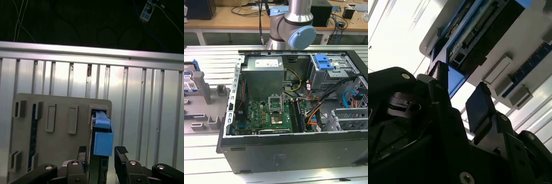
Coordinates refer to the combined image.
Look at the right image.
Q1. Report the depth value at the disk located at (488, 22).
A1. 15.0 cm.

Q2. The disk located at (488, 22) and the spot at (450, 140): distance?
A2. 10.4 cm.

Q3. Camera-to-spot at (374, 48) range?
A3. 31.0 cm.

Q4. Which one is less deep in the scene, the spot at (450, 140) or the spot at (385, 134)?
A4. The spot at (450, 140).

Q5. Estimate how far from the lens the spot at (520, 69) is.
A5. 33.0 cm.

Q6. Okay, the spot at (522, 172) versus the spot at (518, 59): which one's closer to the camera?
A6. The spot at (522, 172).

